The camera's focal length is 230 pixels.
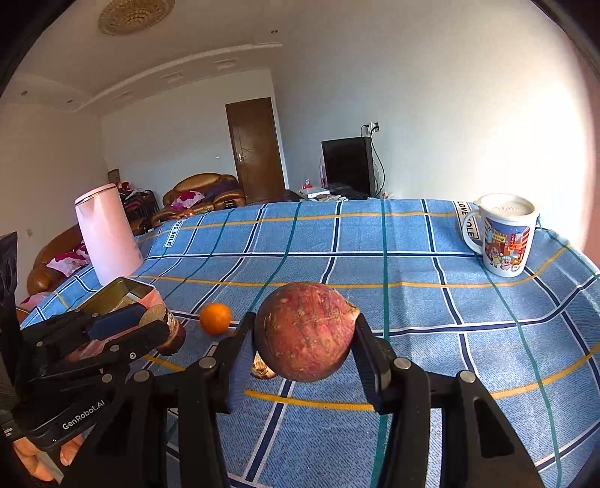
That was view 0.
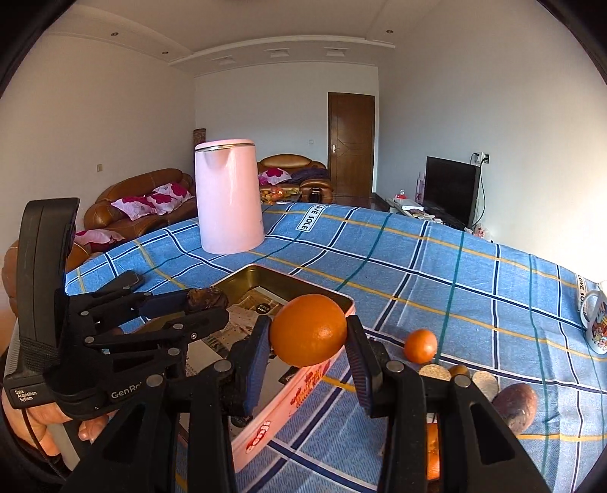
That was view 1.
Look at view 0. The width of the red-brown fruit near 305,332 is 4.4cm.
